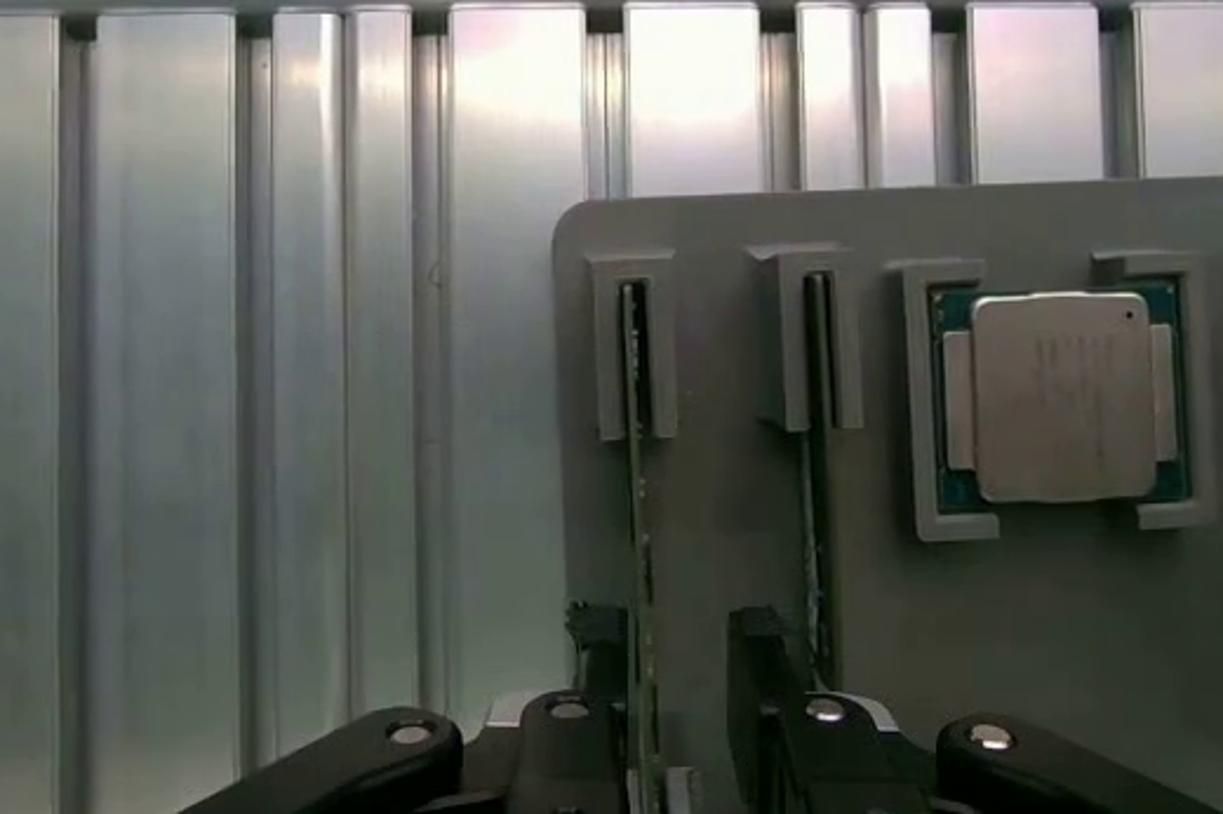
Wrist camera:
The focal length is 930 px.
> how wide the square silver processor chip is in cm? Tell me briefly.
The square silver processor chip is roughly 3.8 cm across.
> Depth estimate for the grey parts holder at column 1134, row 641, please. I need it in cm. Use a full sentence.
From the look of it, the grey parts holder at column 1134, row 641 is 20.2 cm from the camera.
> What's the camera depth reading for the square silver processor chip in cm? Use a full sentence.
The square silver processor chip lies at roughly 19.0 cm from the camera.
